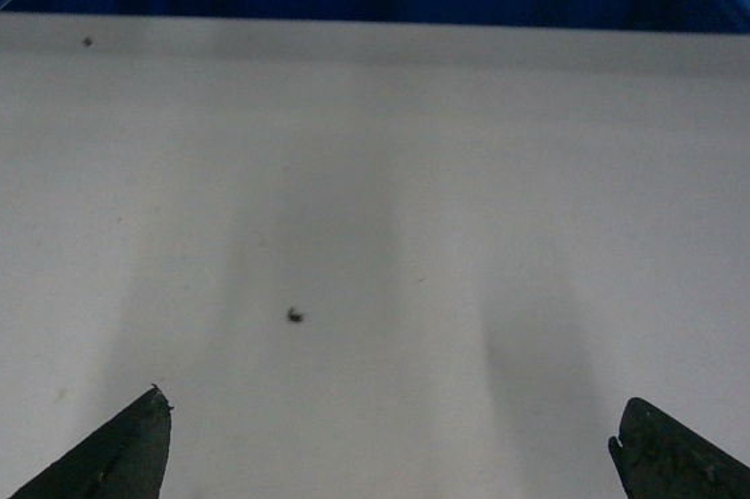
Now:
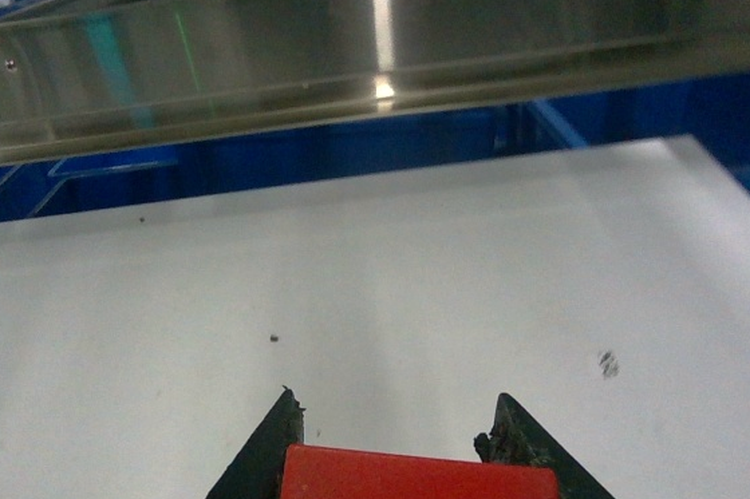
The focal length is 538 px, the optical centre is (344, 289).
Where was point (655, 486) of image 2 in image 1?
out of view
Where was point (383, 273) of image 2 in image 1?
[502, 207]
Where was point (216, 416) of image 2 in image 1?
hidden
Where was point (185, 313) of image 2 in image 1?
[129, 229]
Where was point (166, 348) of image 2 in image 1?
[83, 295]
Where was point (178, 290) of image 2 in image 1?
[124, 183]
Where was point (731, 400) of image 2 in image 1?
out of view
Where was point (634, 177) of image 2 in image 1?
out of view
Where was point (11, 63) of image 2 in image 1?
out of view
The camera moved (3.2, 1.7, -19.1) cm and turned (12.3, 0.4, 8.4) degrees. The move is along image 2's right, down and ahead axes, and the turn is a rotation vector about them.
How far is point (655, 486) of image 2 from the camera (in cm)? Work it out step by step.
In image 1: out of view, so can't triangulate
Estimated depth: about 28.4 cm
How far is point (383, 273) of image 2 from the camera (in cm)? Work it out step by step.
In image 1: (502, 207)
Lens distortion: small
Corrected for the turn = (502, 207) rotated by (-12.3, -0.4, -8.4) degrees = (491, 301)
Shift in x = 491 - 383 = 108 px
Pixels from centre = 491 - 344 = 147 px
Depth = (focal length * move right - pixels from centre * move ahead) / shift = (538 * 3.2 - 147 * (-19.1)) / 108 = (1721.6 - (-2807.7)) / 108 = 4529.3 / 108 = 41.9 cm
